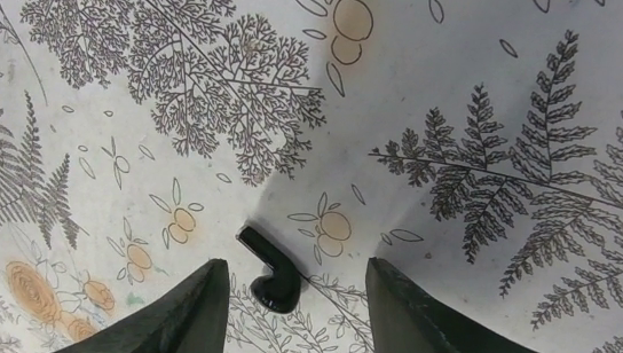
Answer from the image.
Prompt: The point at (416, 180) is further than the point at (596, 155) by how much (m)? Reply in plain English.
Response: About 0.021 meters further away.

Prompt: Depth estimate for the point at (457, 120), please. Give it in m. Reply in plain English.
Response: Looks like 0.123 meters.

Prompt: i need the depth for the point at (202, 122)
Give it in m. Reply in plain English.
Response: About 0.159 meters from the camera.

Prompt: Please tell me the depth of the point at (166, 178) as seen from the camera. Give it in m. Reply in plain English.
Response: Maybe 0.176 meters.

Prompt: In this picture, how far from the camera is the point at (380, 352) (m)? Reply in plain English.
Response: 0.124 meters.

